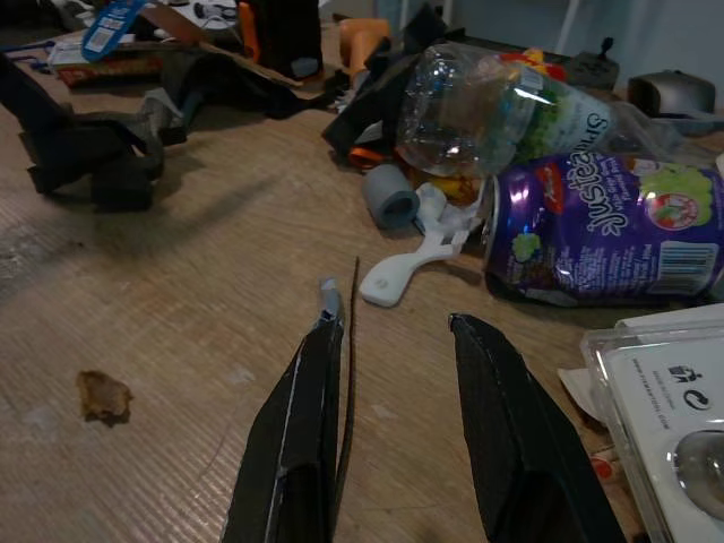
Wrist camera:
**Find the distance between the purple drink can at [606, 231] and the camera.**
About 0.210 meters.

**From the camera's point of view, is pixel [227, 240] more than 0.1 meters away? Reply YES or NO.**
YES.

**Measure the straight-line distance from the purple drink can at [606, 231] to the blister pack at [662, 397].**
About 0.078 meters.

